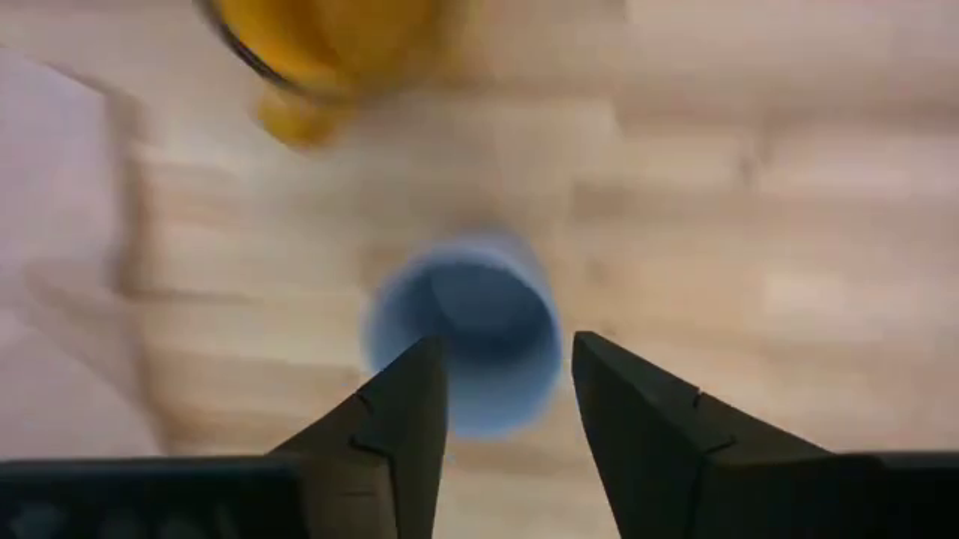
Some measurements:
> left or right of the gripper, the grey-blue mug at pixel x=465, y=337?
left
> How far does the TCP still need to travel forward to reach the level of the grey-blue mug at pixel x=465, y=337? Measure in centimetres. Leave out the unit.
15.4
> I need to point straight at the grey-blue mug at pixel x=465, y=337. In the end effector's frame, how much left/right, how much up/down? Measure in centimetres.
left 1.8; down 7.9
